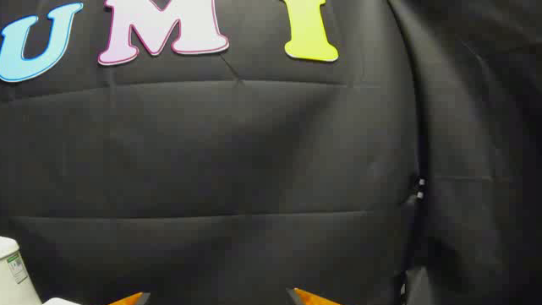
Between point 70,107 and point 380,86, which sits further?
point 380,86

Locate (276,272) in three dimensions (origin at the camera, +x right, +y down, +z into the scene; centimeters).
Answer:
(2.4, 35.1, 65.5)

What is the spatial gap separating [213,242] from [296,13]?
754 millimetres

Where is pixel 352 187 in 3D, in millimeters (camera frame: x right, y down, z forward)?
(218, 100, 712)

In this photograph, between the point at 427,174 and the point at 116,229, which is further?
the point at 427,174

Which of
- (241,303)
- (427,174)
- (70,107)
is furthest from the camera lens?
(427,174)

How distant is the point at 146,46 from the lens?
2.052 ft

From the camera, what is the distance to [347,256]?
0.70 meters

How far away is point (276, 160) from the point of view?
67.4 centimetres

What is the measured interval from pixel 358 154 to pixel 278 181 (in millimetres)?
234

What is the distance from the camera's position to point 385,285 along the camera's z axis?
73.3 cm

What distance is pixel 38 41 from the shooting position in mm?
551

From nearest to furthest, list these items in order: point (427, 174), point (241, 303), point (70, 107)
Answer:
1. point (70, 107)
2. point (241, 303)
3. point (427, 174)

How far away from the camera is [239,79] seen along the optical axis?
66.9 centimetres

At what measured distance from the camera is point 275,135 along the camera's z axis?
67.8 cm

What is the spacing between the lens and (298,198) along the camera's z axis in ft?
2.23

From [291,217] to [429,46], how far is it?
713 millimetres

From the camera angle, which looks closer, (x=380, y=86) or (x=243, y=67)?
(x=243, y=67)

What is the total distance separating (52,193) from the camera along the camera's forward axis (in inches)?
21.22

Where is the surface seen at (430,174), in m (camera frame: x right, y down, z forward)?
(0.476, 0.058, 0.720)

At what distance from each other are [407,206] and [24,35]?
4.378ft

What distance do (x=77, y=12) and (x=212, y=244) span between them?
0.88 meters

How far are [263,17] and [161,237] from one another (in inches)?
28.50
